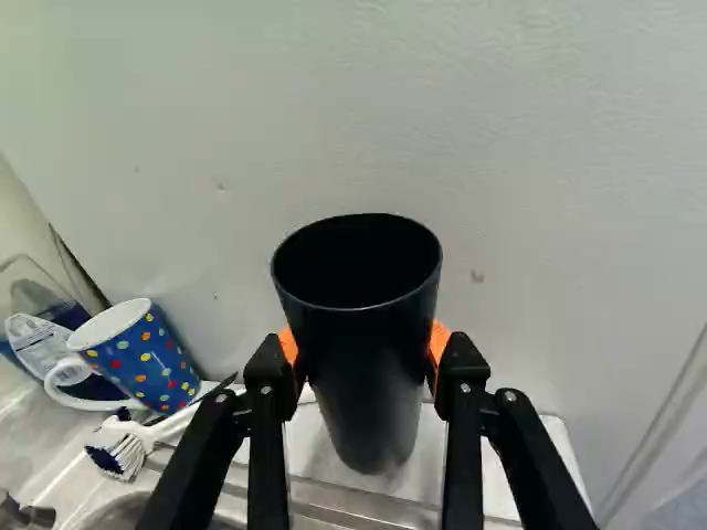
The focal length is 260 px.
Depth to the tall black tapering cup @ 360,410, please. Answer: Roughly 0.129 m
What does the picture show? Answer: A black gripper with orange pads grasps a dark cup in front of a plain pale wall, beside a spotted mug and a white brush.
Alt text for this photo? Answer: A two-fingered gripper holds a tall black cup near a sink, with a dotted blue mug and a brush to the left.
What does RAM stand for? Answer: Random access memory
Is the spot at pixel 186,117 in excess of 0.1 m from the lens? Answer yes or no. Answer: Yes
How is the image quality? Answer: Fairly clear but slightly soft
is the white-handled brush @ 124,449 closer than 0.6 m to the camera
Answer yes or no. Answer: Yes
